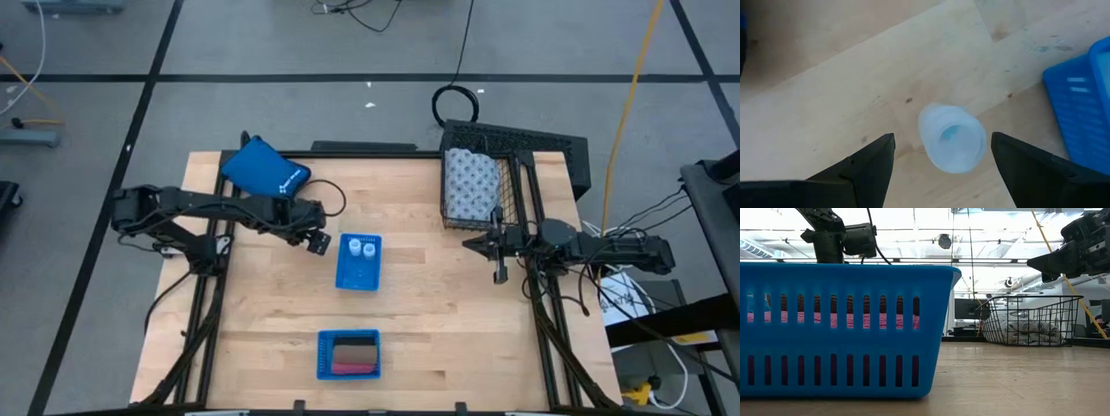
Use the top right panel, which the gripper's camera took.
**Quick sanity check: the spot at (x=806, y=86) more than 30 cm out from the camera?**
nope

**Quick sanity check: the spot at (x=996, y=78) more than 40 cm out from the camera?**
nope

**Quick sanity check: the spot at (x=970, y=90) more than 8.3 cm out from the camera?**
yep

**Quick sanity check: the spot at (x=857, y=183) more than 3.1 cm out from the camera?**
yep

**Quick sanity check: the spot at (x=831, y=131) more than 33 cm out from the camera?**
nope

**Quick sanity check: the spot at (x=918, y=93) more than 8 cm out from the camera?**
yep

